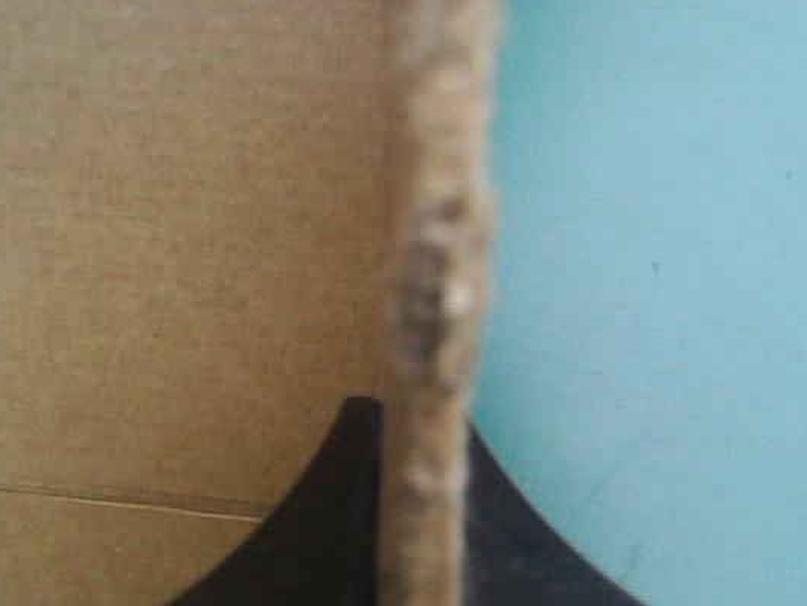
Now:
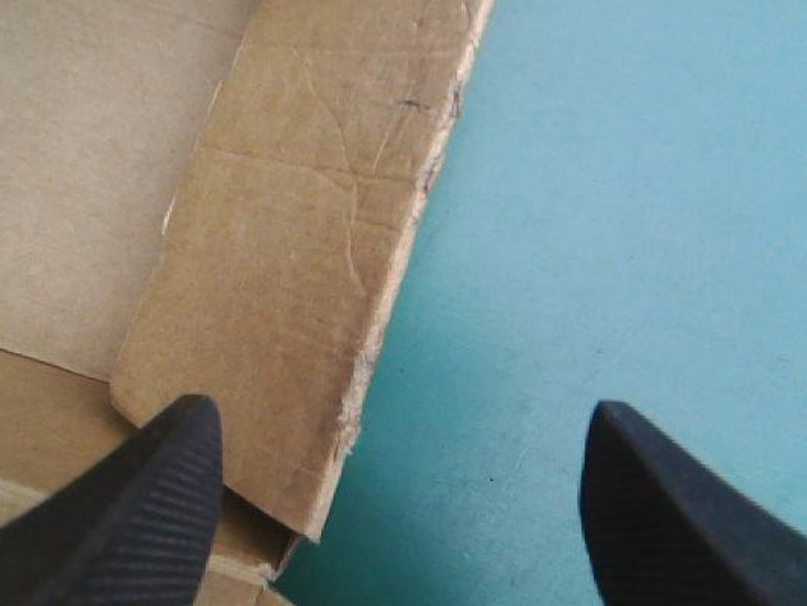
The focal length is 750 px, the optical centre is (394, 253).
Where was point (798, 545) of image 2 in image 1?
on the gripper
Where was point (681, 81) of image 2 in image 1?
[535, 179]
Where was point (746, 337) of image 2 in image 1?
[581, 355]
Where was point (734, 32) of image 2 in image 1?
[572, 145]
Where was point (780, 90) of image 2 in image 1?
[605, 181]
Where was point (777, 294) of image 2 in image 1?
[604, 323]
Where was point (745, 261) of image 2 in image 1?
[580, 300]
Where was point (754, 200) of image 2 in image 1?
[587, 257]
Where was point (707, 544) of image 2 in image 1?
on the gripper
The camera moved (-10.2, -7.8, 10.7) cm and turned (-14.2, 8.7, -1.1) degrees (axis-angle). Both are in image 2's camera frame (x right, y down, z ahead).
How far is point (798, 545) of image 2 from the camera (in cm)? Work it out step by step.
In image 1: it moves with the camera, so can't triangulate
Estimated depth ≈ 8.0 cm
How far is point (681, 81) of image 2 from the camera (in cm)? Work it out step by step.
In image 1: (535, 179)
Lens distortion: small
With the camera's turn undone = (535, 179) rotated by (14.2, -8.7, 1.1) degrees = (427, -13)
Shift in x = 427 − 681 = -254 px
Pixels from centre = 427 − 394 = 33 px
Depth = (focal length × move right − pixels from centre × move ahead) ÷ shift = (750 × (-10.2) − 33 × 10.7) ÷ (-254) = (-7650 − 353.1) ÷ (-254) = -8003.1 ÷ (-254) = 31.5 cm
